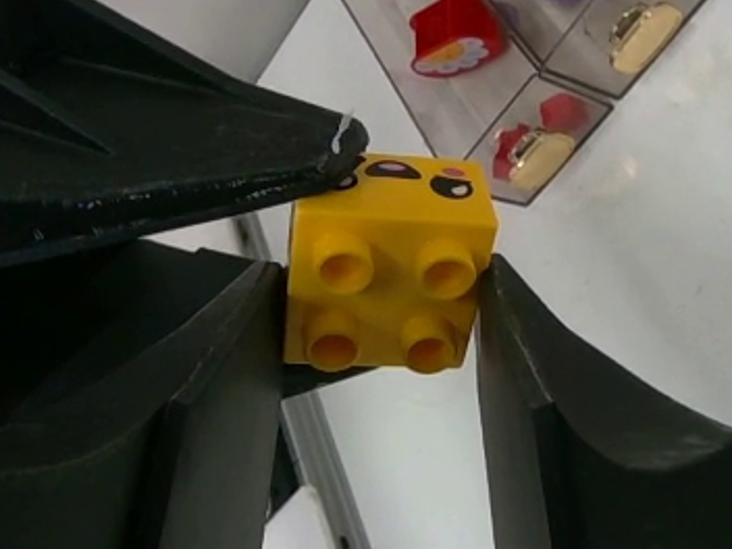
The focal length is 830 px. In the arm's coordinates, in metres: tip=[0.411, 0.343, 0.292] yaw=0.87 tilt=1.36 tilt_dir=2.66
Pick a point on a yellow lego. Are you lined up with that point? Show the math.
Yellow lego: at (391, 246)
Where the gripper would land if lowered straight down: (382, 274)
Gap right in the picture ≈ 0.016 m
Gap up in the picture ≈ -0.001 m
Picture right, in the arm's axes = (cos(yaw), sin(yaw)) = (cos(0.87), sin(0.87)) = (0.645, 0.764)
Picture up, in the arm's axes = (-sin(yaw), cos(yaw)) = (-0.764, 0.645)
Move = gap right * picture right + gap up * picture up = 0.016 * (0.645, 0.764) + (-0.001) * (-0.764, 0.645) = (0.011, 0.012) m
Goal = tip + move = (0.411, 0.343) + (0.011, 0.012) = (0.422, 0.355) m
Distance to move = sqrt(0.011^2 + 0.012^2) = 0.016 m
Lined up (within 0.02 m)? 0.016 < 0.02, so yes
